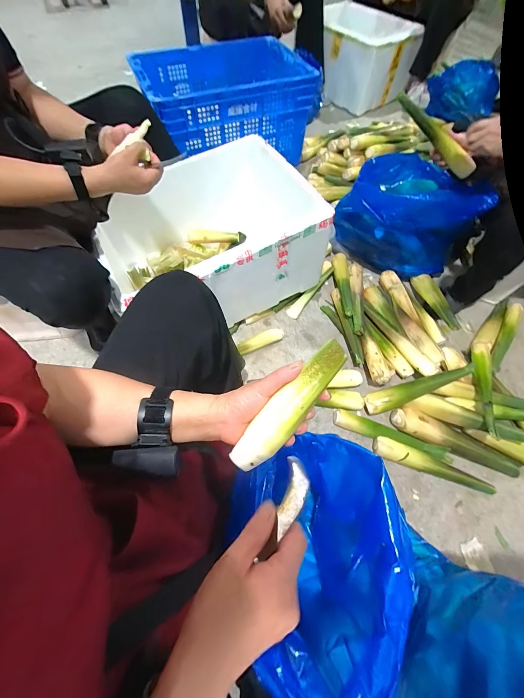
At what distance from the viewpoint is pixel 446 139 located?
0.755m

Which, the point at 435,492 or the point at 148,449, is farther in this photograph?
the point at 435,492

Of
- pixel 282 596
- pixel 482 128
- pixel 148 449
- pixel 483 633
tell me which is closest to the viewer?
pixel 282 596

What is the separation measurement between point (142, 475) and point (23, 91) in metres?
0.883

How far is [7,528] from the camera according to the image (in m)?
0.151

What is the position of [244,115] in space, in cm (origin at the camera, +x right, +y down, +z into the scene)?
(-5.9, -80.7, 96.7)

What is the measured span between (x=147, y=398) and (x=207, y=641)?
215 millimetres

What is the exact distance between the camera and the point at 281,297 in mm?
924

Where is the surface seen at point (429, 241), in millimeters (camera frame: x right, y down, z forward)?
(548, -352, 913)

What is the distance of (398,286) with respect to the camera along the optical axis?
0.991 m

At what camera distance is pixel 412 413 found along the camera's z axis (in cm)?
79.5

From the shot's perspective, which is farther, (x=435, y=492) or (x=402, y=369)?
(x=402, y=369)

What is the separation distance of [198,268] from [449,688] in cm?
83.3

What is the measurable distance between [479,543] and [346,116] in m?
2.136

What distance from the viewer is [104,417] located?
304 millimetres

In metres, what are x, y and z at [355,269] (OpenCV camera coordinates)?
(0.346, -0.293, 1.031)

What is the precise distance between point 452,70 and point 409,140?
0.561m

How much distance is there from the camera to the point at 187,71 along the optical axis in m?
1.067

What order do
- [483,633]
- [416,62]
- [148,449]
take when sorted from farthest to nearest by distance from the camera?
[416,62], [483,633], [148,449]

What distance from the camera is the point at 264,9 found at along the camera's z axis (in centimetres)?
120.5

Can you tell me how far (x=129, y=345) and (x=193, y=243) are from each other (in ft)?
2.308

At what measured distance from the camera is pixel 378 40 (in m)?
1.489

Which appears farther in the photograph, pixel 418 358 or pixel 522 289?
pixel 522 289
